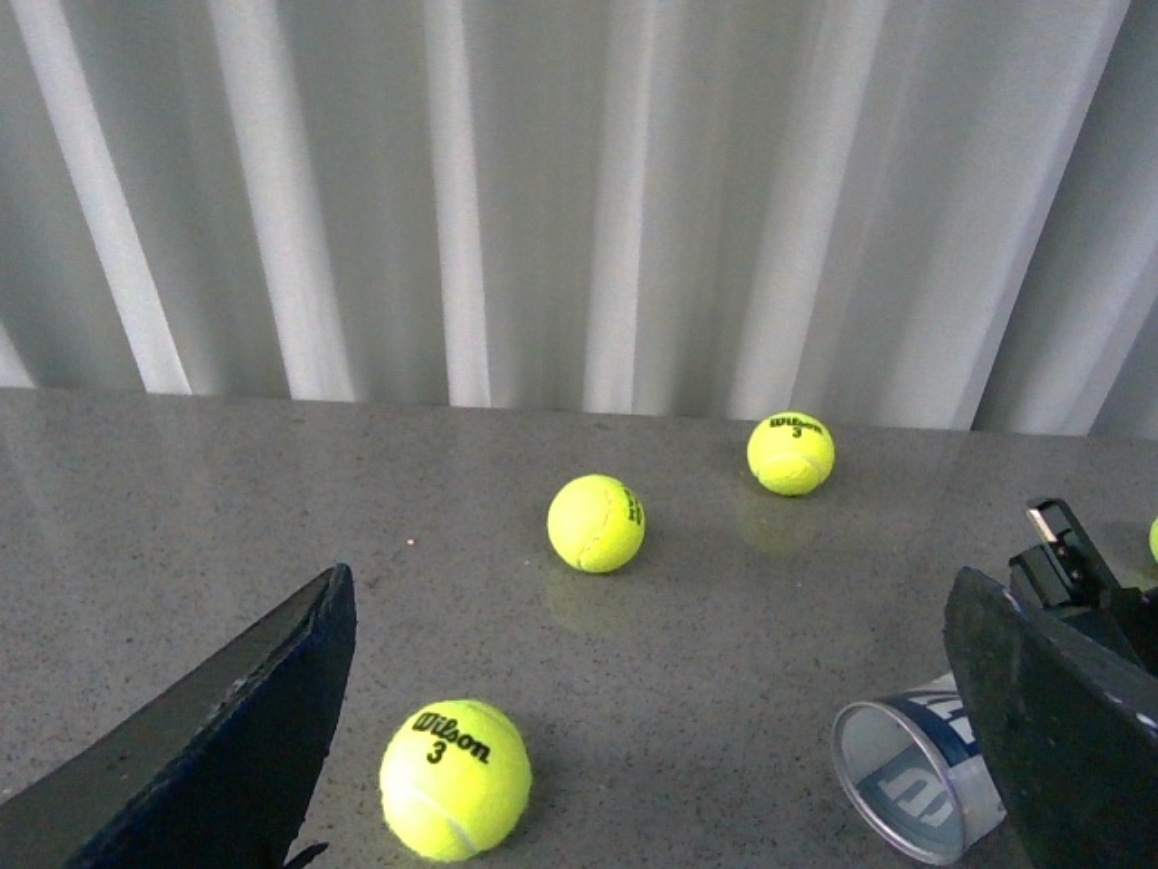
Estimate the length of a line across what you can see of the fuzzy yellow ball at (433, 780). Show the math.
Physical size ≈ 6.6 cm
Edges: (380, 780), (531, 780)
Apparent size = 531 - 380 = 151 px
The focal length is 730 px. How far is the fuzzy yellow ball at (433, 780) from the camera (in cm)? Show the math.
Depth = focal length × physical size / apparent size = 730 × 6.6 / 151 = 31.9 cm
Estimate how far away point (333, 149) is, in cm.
58.0
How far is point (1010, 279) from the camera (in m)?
0.625
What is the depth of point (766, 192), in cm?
60.6
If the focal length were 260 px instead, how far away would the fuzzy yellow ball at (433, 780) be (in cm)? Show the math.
Depth = focal length × physical size / apparent size = 260 × 6.6 / 151 = 11.4 cm
